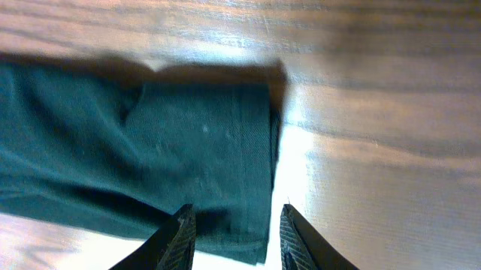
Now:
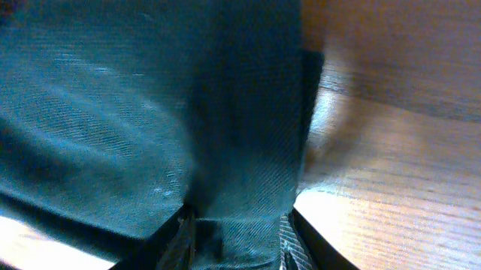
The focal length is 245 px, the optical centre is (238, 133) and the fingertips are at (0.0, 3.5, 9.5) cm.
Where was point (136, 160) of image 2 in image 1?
[185, 164]
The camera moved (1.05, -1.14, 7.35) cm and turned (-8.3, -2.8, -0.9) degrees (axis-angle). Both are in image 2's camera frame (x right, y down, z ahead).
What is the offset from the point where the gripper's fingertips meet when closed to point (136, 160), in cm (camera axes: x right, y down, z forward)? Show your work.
In image 1: (185, 164)
Lens distortion: small
Corrected for the turn = (185, 164) rotated by (8.3, 2.8, 0.9) degrees = (198, 127)
Shift in x = 198 - 136 = 62 px
Pixels from centre = 198 - 238 = -40 px
Depth = (focal length * move right - pixels from centre * move ahead) / shift = (245 * 1.05 - (-40) * 7.35) / 62 = (257.25 - (-294)) / 62 = 551.25 / 62 = 8.9 cm
Right of the camera = (x - centre x) * depth / focal length = (136 - 238) * 8.9 / 245 = -3.7 cm
Down from the camera = (y - centre y) * depth / focal length = (160 - 133) * 8.9 / 245 = 1.0 cm
Offset = (right, down, depth) - fingertips = (-3.7, 1.0, 8.9) - (0.0, 3.5, 9.5) = (-3.7, -2.5, -0.6) cm
Between the fingers? no
